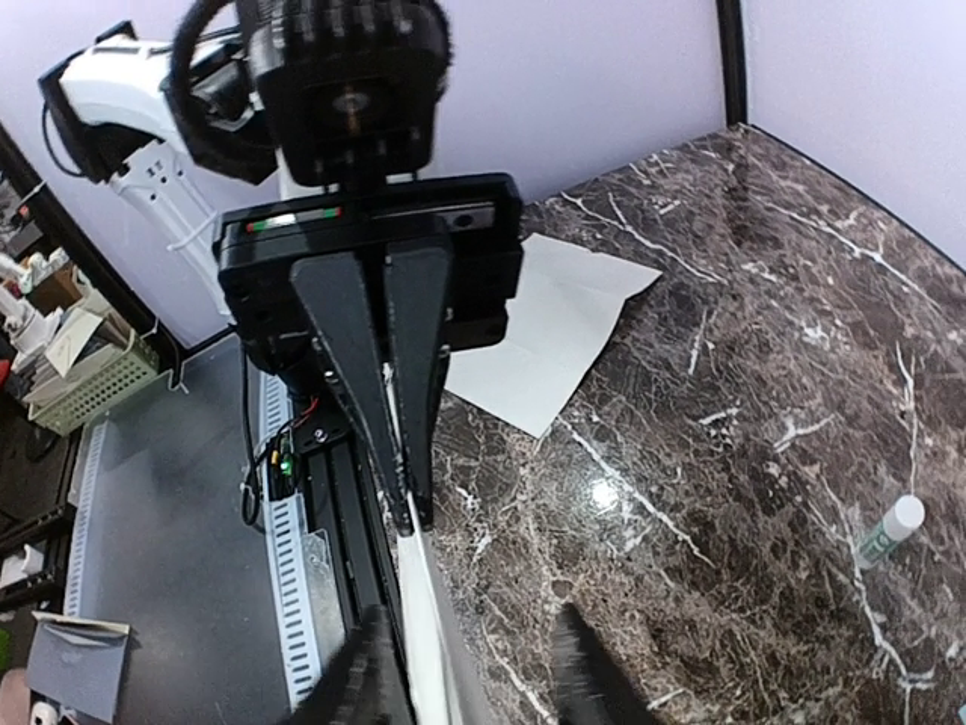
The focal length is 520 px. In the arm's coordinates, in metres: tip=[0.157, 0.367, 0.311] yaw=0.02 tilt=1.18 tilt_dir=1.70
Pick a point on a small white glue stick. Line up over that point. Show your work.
Small white glue stick: at (907, 514)
Where the gripper would land: (586, 701)
Offset right in the picture ≈ 0.229 m
Offset up in the picture ≈ 0.060 m
Picture right, in the arm's axes = (cos(yaw), sin(yaw)) = (cos(0.02), sin(0.02)) = (1.000, 0.020)
Picture up, in the arm's axes = (-sin(yaw), cos(yaw)) = (-0.020, 1.000)
Move = offset right × picture right + offset up × picture up = 0.229 × (1.000, 0.020) + 0.060 × (-0.020, 1.000) = (0.228, 0.065) m
New position = tip + move = (0.157, 0.367) + (0.228, 0.065) = (0.385, 0.432) m
Distance to move = √(0.228² + 0.065²) = 0.237 m
Already lined up (within 0.02 m)? 0.237 ≥ 0.02, so no
